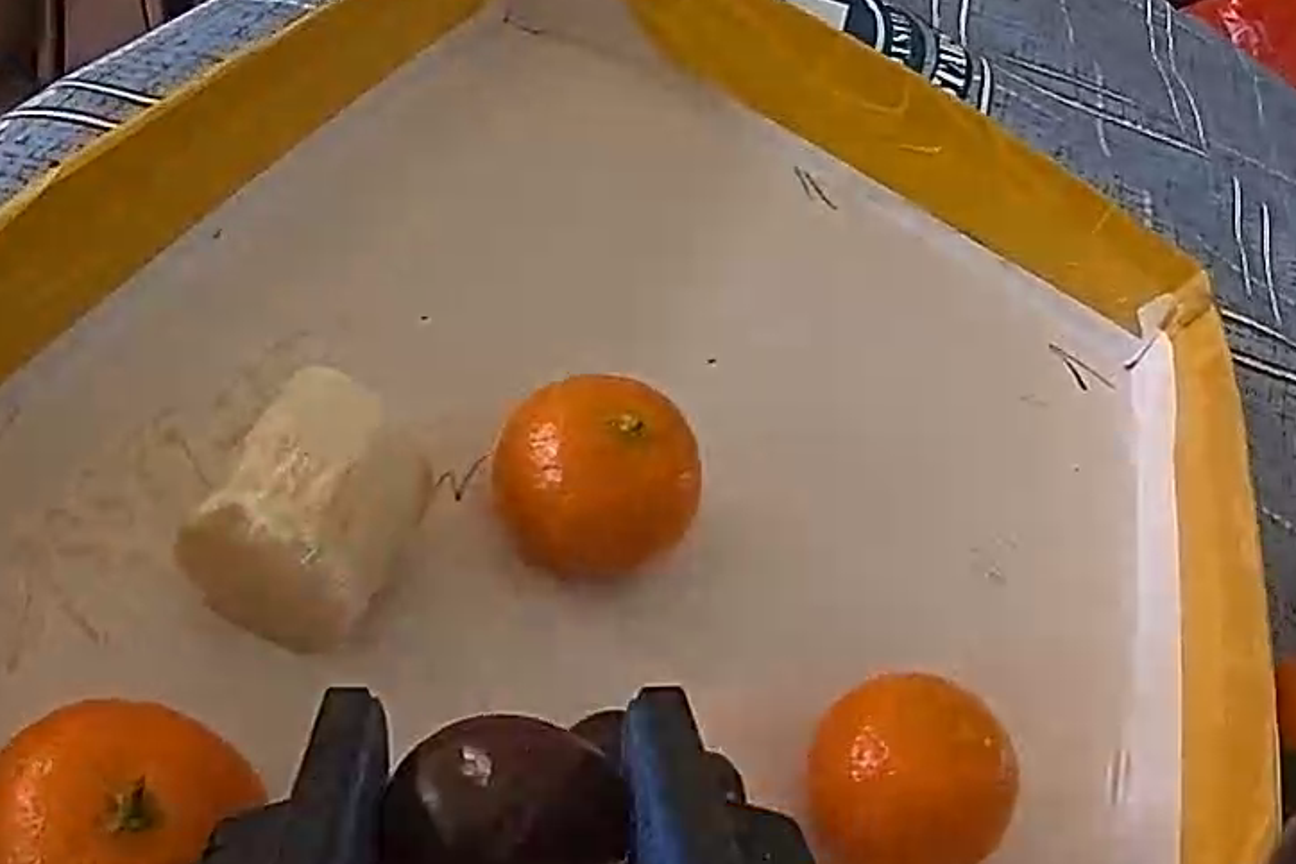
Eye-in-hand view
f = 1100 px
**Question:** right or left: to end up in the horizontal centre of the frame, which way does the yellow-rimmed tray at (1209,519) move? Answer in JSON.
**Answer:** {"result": "left"}

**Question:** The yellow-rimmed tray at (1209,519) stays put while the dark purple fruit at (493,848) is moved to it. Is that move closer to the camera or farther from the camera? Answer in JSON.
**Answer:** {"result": "farther"}

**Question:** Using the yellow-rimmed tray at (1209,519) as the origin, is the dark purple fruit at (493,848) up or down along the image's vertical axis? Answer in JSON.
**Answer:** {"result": "down"}

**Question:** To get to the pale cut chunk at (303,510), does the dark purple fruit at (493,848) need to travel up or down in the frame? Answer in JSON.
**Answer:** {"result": "up"}

